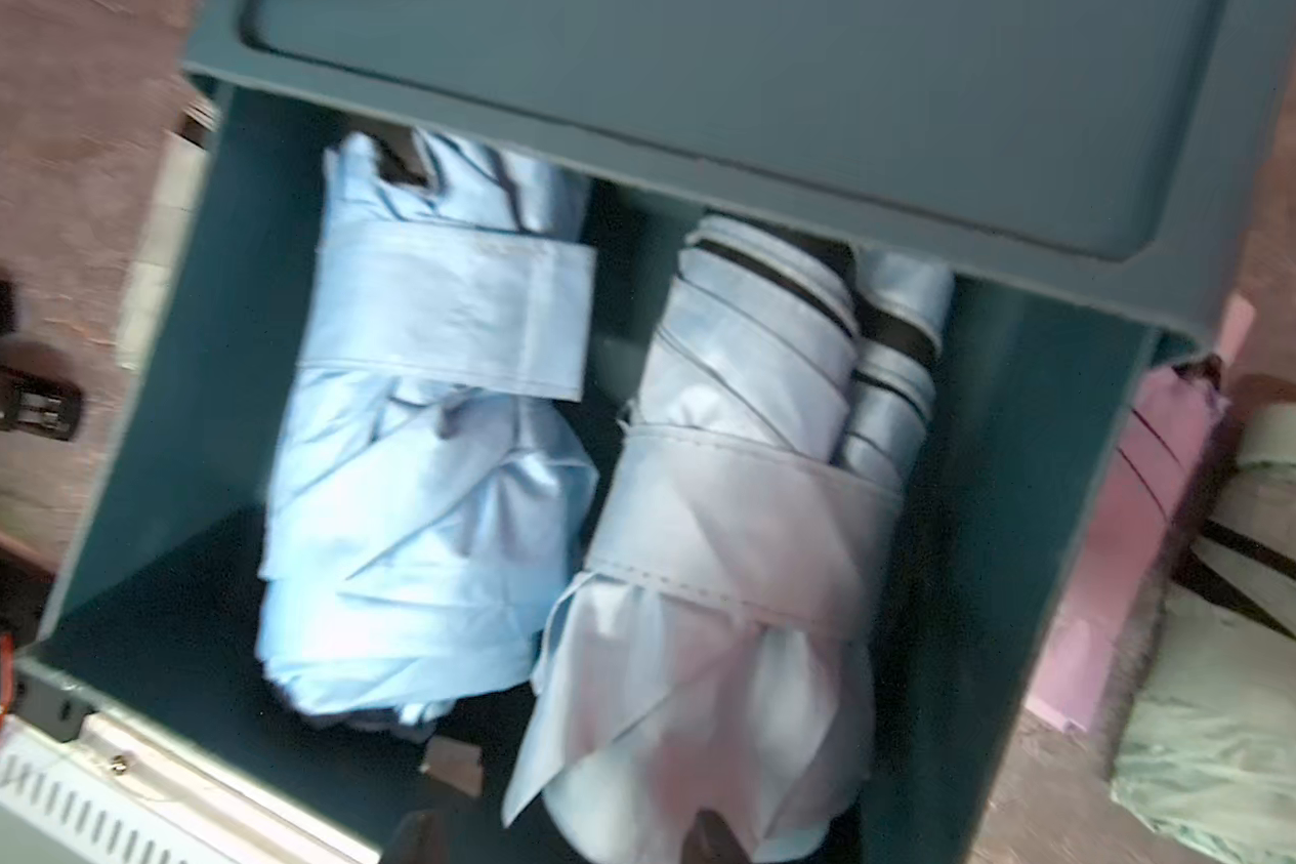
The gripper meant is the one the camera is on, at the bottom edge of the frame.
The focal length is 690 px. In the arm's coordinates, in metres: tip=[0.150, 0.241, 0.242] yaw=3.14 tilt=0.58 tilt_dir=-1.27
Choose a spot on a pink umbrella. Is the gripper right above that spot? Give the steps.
Pink umbrella: at (1146, 490)
Spot straight below the gripper: (591, 773)
Gap right in the image ~ 0.190 m
Gap up in the image ~ 0.055 m
Image right, in the arm's axes = (cos(yaw), sin(yaw)) = (cos(3.14), sin(3.14)) = (-1.000, 0.002)
Image up, in the arm's axes = (-sin(yaw), cos(yaw)) = (-0.002, -1.000)
Move = gap right * image right + gap up * image up = 0.190 * (-1.000, 0.002) + 0.055 * (-0.002, -1.000) = (-0.190, -0.055) m
New position = tip + move = (0.150, 0.241) + (-0.190, -0.055) = (-0.040, 0.186) m
Length of the move = sqrt((-0.190)**2 + (-0.055)**2) = 0.198 m
Lined up (within 0.02 m)? 0.198 >= 0.02, so no
